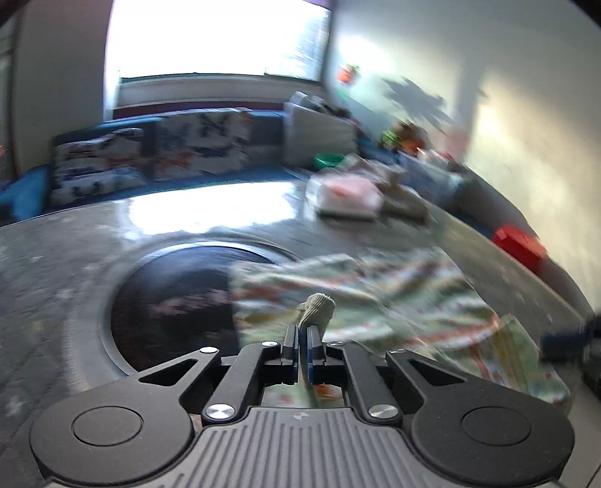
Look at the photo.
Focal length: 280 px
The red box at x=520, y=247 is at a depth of 43 in.
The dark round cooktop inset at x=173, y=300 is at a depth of 11 in.
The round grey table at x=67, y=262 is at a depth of 12 in.
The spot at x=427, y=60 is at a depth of 60 in.
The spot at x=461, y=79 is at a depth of 54 in.
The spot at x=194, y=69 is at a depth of 80 in.
